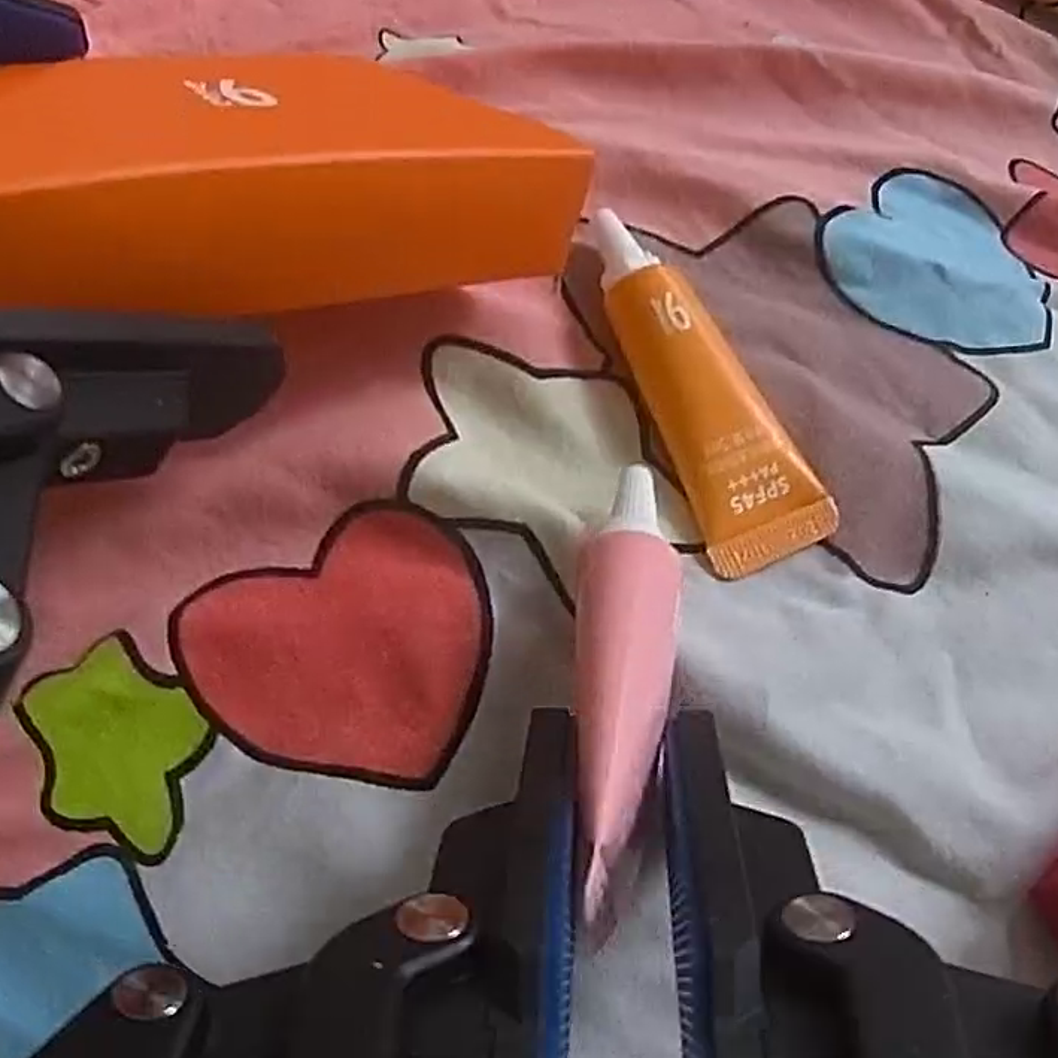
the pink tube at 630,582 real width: 12 millimetres
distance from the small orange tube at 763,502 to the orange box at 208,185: 99 millimetres
